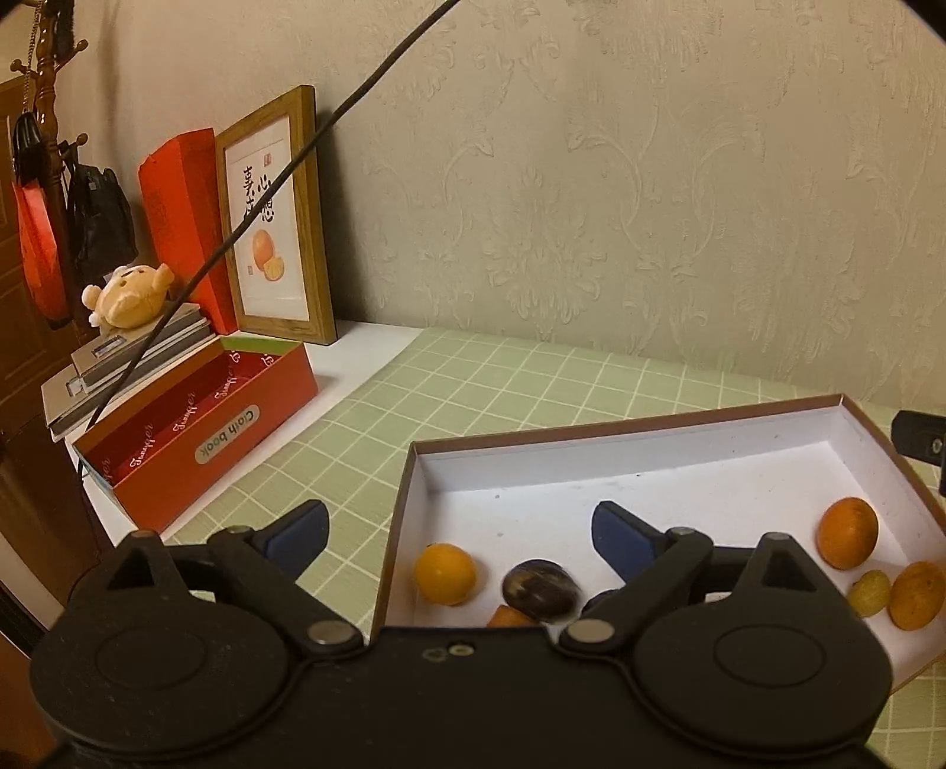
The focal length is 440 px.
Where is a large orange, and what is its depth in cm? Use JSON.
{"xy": [444, 569], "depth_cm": 21.5}
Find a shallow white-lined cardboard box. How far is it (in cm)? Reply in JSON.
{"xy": [740, 474], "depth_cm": 26.3}
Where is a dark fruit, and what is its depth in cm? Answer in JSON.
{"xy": [540, 588], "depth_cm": 19.3}
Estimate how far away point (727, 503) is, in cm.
24.6
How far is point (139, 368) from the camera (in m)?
0.58
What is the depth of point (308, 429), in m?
0.39
